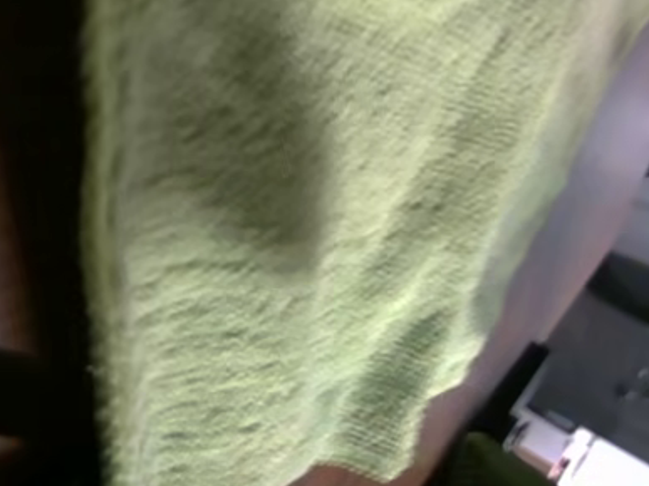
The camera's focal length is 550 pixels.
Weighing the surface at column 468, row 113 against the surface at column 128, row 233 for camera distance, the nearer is the surface at column 128, row 233.
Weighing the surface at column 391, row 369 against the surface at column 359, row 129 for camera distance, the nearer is the surface at column 359, row 129.
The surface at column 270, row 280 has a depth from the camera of 10 cm.
